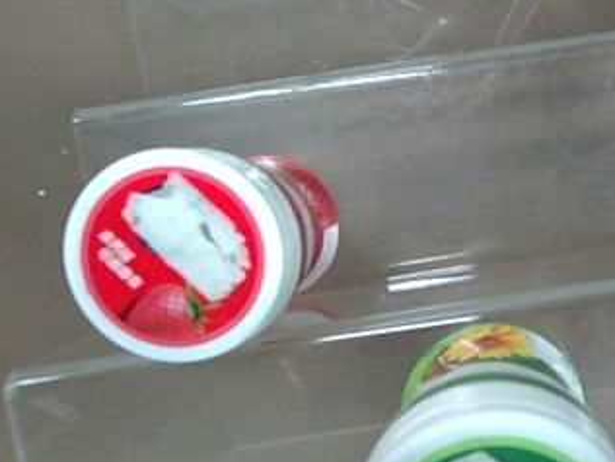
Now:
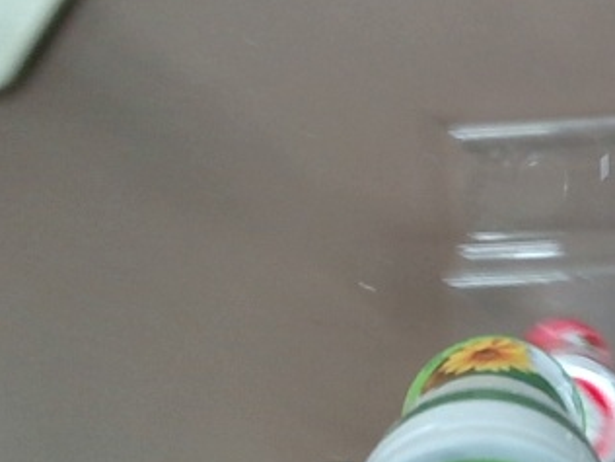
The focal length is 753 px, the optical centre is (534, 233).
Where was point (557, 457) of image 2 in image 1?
moved
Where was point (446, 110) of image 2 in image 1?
out of view
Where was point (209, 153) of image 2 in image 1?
out of view
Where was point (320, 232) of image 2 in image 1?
out of view
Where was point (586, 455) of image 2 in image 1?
moved
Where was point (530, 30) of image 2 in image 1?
out of view
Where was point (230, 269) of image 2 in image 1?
out of view
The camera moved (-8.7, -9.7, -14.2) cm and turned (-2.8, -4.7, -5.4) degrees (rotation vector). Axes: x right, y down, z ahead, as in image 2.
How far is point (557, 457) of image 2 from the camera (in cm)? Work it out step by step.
Match in image 1: it moved, so can't triangulate
Depth by eye ≈ 13.5 cm
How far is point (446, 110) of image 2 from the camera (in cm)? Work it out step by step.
Match in image 1: out of view, so can't triangulate
Depth by eye ≈ 48.1 cm
